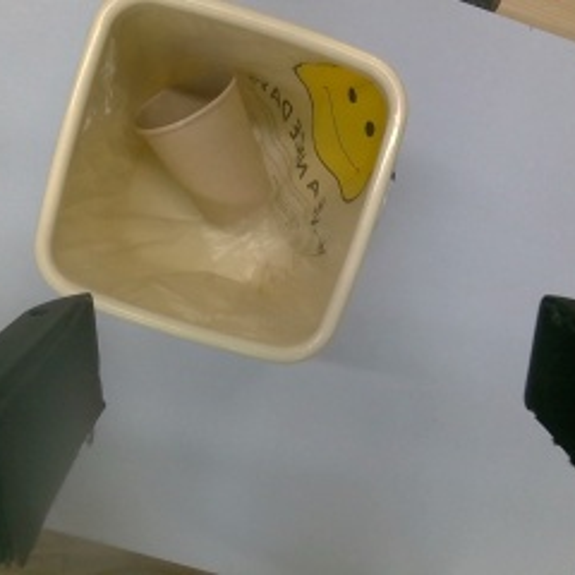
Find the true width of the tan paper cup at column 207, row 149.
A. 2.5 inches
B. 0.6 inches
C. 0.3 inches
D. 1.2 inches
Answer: A
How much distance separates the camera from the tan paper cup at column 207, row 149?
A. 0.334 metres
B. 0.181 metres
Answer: A
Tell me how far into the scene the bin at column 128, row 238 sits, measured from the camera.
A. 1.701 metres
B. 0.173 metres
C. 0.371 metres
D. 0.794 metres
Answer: C
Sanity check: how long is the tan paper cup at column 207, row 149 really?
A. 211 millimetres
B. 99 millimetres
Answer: B
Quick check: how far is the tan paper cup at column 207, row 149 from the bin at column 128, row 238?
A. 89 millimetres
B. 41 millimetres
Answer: A
